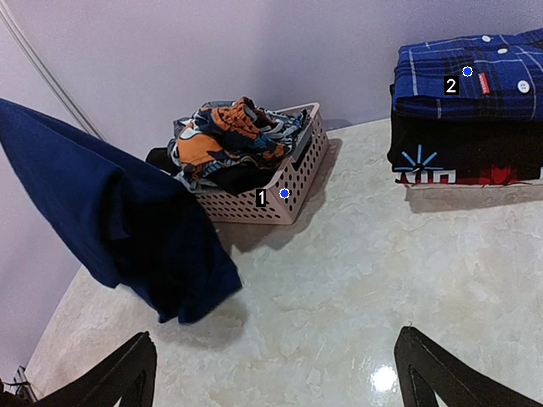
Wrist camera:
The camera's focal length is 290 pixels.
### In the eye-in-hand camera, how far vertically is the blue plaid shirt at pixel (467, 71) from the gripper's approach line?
112 mm up

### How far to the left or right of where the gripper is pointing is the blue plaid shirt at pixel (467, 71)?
197 mm to the right

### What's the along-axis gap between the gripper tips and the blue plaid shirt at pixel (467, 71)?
199 mm

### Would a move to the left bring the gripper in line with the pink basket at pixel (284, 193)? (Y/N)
N

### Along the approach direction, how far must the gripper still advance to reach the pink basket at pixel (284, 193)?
296 mm

